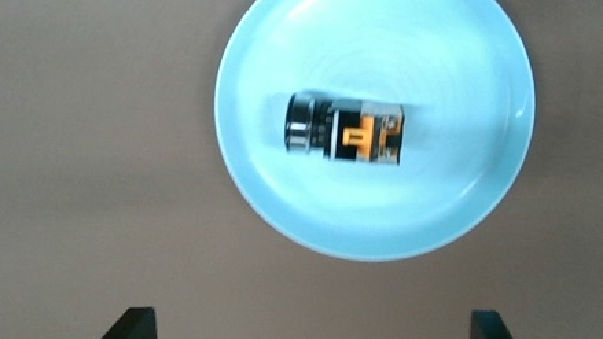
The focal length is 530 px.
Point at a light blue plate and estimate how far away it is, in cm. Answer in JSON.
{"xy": [383, 25], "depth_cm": 30.8}
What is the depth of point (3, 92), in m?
0.332
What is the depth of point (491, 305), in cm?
36.4
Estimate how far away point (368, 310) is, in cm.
36.8
